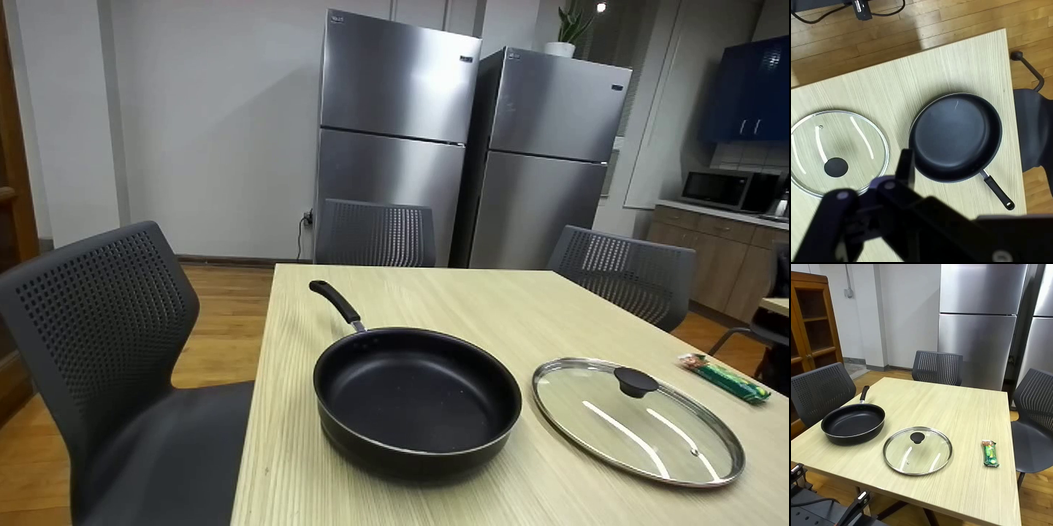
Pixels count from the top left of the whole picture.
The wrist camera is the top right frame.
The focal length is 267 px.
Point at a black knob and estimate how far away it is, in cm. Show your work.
Position in the image: (836, 167)
Edge pixels: (824, 167), (848, 167)
Size in pixels = 848 - 824 = 24 px
True size ≈ 5.8 cm
Distance from the camera = focal length × true size / size in pixels = 267 × 5.8 / 24 = 64.5 cm
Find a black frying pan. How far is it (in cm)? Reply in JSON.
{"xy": [952, 132], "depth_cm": 80.6}
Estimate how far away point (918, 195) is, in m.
0.11
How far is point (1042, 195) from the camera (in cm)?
213.9
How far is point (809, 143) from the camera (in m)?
0.71
